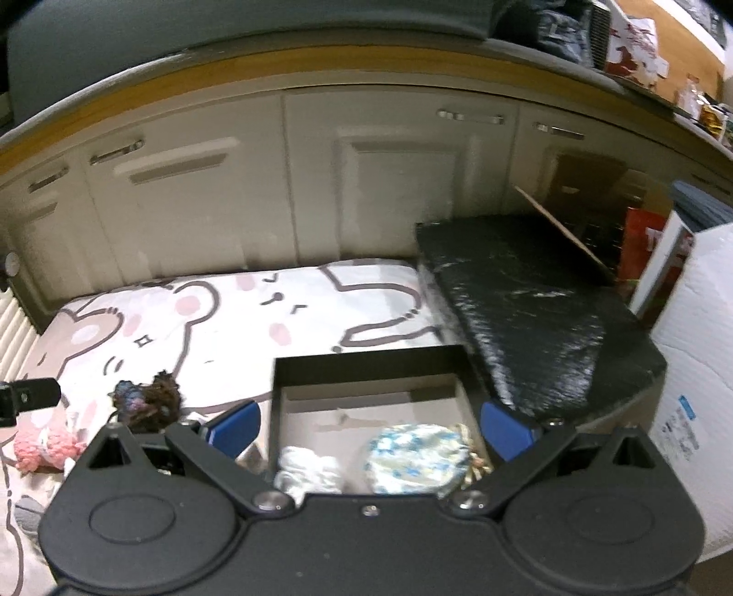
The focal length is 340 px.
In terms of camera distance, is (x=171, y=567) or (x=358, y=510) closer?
(x=171, y=567)

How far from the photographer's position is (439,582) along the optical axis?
0.122 feet

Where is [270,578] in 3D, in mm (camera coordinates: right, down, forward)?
(-15, 37, 37)

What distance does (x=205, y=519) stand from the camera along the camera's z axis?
0.150 ft

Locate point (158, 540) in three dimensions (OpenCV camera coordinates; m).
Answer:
(-0.035, 0.035, 0.038)

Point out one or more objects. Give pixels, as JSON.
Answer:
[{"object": "floral pouch", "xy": [417, 456]}, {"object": "black-rimmed box", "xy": [366, 362]}]

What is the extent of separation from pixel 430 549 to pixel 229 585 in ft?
0.102

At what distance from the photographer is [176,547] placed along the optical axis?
38mm

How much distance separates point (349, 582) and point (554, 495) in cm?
4.1

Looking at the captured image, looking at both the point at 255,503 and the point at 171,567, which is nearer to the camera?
the point at 171,567

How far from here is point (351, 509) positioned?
5.4 cm

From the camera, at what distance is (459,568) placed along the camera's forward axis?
40 mm

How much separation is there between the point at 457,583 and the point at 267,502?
37 mm

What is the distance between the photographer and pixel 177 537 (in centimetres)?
4.0

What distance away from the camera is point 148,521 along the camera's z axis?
41mm

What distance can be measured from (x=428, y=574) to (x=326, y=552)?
16 millimetres

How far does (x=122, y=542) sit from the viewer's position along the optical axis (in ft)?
0.113
